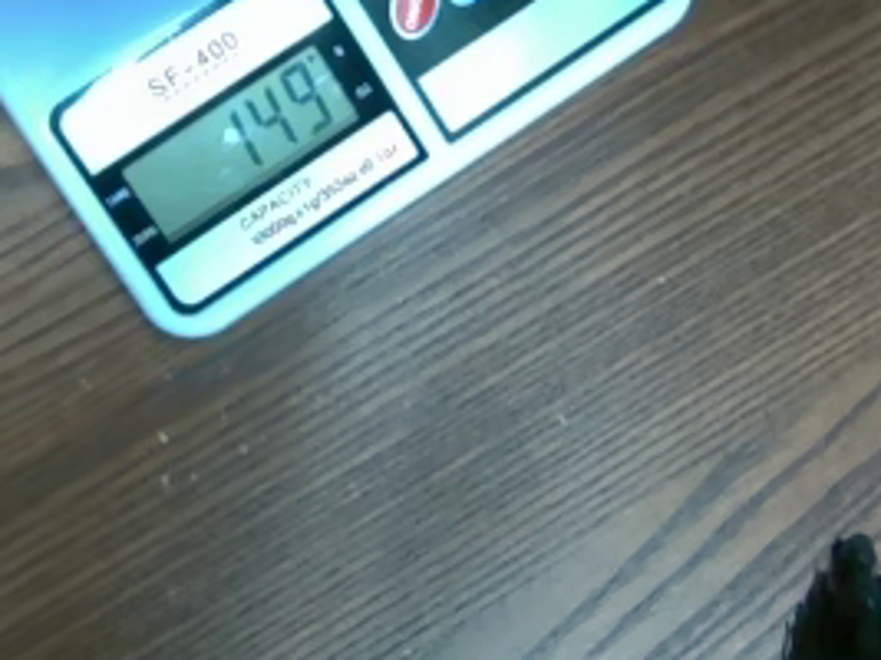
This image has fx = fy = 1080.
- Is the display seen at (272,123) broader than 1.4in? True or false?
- False.
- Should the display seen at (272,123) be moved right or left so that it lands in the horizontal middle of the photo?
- Right.
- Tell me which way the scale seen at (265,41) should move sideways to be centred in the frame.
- Right.
